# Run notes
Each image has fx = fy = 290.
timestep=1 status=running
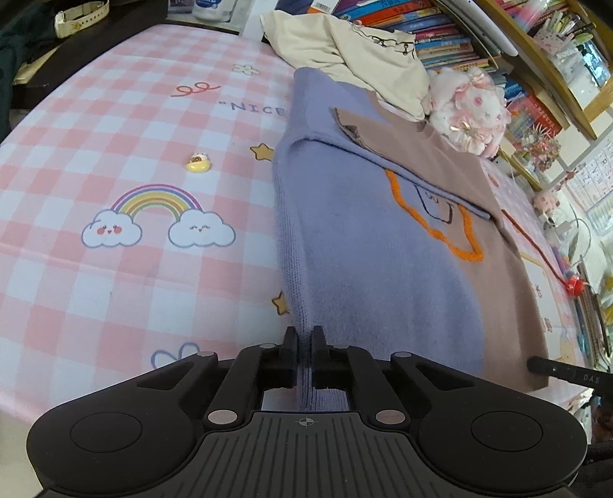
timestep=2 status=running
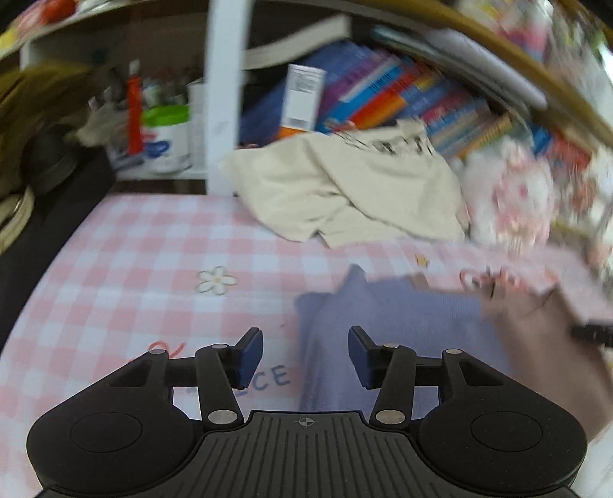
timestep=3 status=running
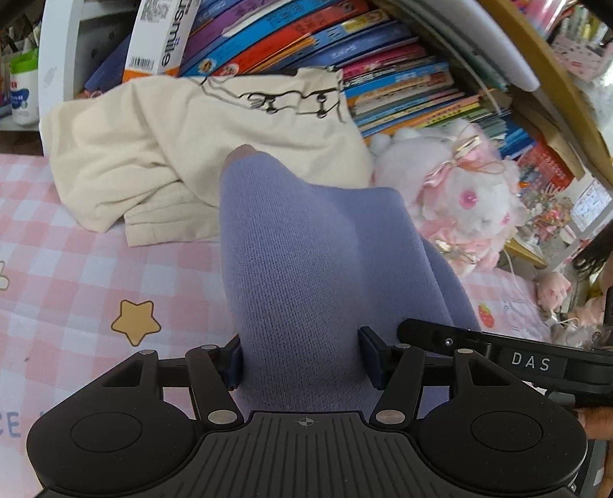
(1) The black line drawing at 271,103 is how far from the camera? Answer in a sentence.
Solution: The distance from the camera to the black line drawing at 271,103 is 24.7 centimeters.
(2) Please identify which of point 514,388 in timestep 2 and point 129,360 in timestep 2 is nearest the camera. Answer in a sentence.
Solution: Comparing point 514,388 in timestep 2 and point 129,360 in timestep 2, the smaller distance from the camera belongs to point 514,388 in timestep 2.
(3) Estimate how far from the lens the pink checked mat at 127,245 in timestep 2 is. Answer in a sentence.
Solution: The camera is separated from the pink checked mat at 127,245 in timestep 2 by 27.8 centimeters.
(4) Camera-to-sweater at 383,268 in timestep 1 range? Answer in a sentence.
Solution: The camera sees the sweater at 383,268 in timestep 1 at a depth of 20.9 centimeters.
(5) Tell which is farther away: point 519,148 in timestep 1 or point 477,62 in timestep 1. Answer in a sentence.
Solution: Of point 519,148 in timestep 1 and point 477,62 in timestep 1, the one sitting further away is point 519,148 in timestep 1.
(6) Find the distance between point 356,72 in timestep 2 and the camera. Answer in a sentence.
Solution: Relative to the camera, point 356,72 in timestep 2 sits at a depth of 35.5 centimeters.
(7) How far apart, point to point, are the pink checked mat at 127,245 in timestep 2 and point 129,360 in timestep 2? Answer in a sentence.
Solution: The distance of the pink checked mat at 127,245 in timestep 2 from point 129,360 in timestep 2 is about 14.9 centimeters.
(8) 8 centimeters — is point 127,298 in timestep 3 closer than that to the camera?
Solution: No
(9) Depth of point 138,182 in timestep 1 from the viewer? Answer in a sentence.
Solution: In camera coordinates, point 138,182 in timestep 1 has a depth of 17.6 centimeters.
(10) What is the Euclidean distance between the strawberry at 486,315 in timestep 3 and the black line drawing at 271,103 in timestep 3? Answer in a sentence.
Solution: From the strawberry at 486,315 in timestep 3 to the black line drawing at 271,103 in timestep 3 it is 37.8 centimeters.
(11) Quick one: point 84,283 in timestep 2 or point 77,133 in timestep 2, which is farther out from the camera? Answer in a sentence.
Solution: Of point 77,133 in timestep 2 and point 84,283 in timestep 2, the one farther from the camera is point 77,133 in timestep 2.
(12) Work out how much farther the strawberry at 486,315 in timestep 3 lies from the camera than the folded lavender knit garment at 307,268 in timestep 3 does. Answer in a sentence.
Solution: The front-to-back separation from the folded lavender knit garment at 307,268 in timestep 3 back to the strawberry at 486,315 in timestep 3 is 19.5 centimeters.
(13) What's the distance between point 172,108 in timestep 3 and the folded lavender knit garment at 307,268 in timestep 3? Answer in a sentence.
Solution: The folded lavender knit garment at 307,268 in timestep 3 lies at a distance from point 172,108 in timestep 3 of about 18.6 centimeters.
